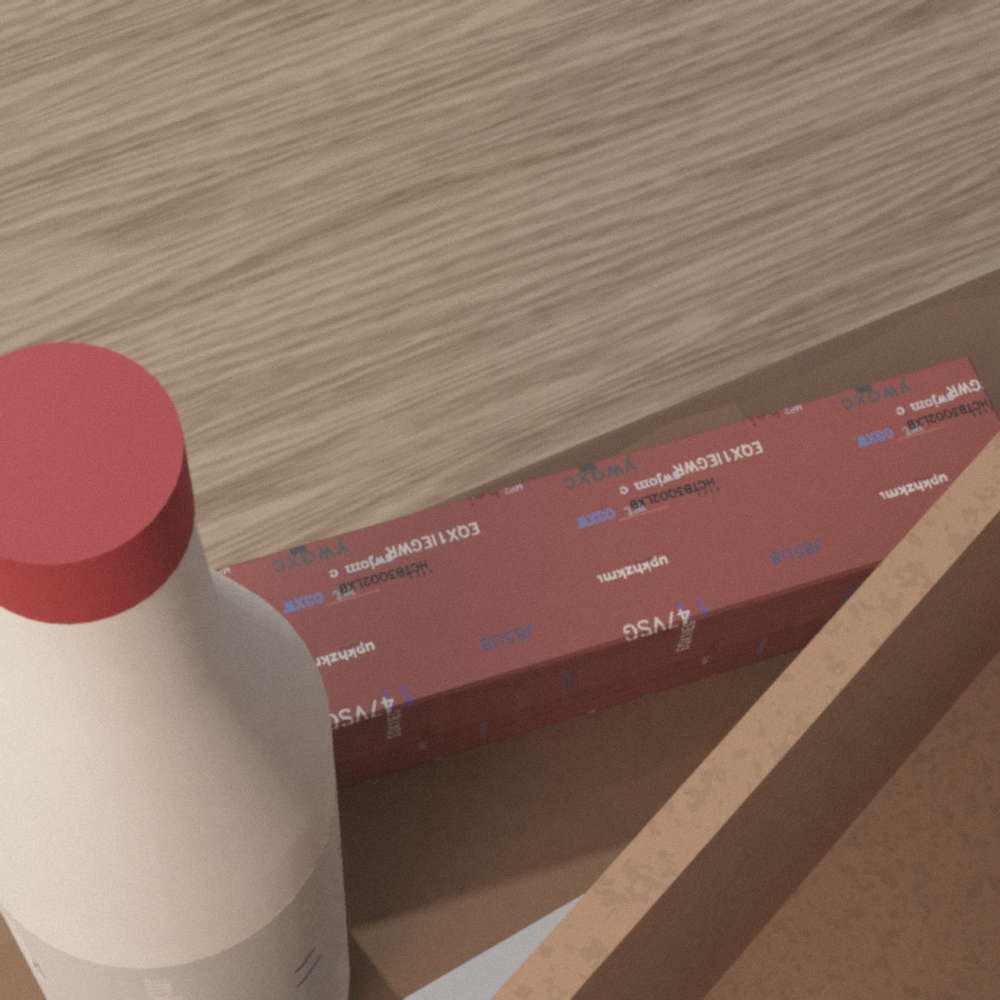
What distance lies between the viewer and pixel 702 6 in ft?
5.215

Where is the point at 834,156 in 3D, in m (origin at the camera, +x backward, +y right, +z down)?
(-1.535, 0.224, -0.230)

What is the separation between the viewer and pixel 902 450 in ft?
1.634

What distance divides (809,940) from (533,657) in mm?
84

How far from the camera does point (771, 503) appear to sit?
491 millimetres

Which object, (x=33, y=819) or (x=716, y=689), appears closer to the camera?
(x=33, y=819)

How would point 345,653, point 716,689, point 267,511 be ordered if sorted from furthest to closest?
point 267,511
point 716,689
point 345,653

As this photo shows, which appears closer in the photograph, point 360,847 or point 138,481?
point 138,481

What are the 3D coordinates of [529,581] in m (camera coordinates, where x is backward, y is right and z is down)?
(-0.480, 0.006, 0.017)

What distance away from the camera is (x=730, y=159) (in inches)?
60.28

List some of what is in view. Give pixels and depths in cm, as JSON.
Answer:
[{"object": "bottle", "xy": [149, 717], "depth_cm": 30.9}]

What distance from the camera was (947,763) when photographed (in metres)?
0.501

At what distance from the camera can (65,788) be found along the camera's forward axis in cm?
32.0

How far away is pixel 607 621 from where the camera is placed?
0.477 meters

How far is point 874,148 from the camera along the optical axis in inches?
60.62

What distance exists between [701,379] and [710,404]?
91.2 centimetres

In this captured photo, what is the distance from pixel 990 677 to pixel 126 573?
286 mm

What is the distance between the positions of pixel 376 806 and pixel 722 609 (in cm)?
8.7
